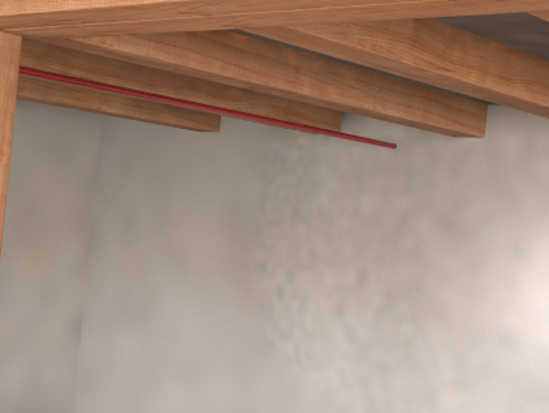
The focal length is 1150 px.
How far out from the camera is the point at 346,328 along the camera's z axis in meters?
9.97

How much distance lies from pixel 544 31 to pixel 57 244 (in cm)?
709

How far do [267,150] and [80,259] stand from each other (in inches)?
105

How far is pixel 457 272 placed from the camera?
929cm

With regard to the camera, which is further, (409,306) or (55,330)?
(55,330)

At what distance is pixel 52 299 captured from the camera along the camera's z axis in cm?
1192

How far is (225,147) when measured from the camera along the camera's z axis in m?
11.1

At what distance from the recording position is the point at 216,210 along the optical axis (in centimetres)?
1108

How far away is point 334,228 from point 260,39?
3.33 metres

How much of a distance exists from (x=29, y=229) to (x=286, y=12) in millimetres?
7642

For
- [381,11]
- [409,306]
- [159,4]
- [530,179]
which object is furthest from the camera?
[409,306]

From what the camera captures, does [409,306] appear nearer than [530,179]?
No

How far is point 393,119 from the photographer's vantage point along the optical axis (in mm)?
8454

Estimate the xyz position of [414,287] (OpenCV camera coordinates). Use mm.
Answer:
(1161, 669, 9547)

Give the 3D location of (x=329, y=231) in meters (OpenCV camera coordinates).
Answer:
(0.49, 0.22, 10.17)

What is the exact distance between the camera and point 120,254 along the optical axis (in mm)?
11923

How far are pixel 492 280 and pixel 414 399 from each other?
1215 millimetres

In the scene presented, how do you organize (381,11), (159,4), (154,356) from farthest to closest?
(154,356) → (159,4) → (381,11)

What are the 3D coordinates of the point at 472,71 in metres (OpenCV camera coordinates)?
(1.08, -0.74, 6.24)

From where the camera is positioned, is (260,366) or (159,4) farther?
(260,366)

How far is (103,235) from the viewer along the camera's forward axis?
39.7 ft

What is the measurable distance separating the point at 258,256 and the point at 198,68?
13.7 ft

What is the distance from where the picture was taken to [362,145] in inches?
394
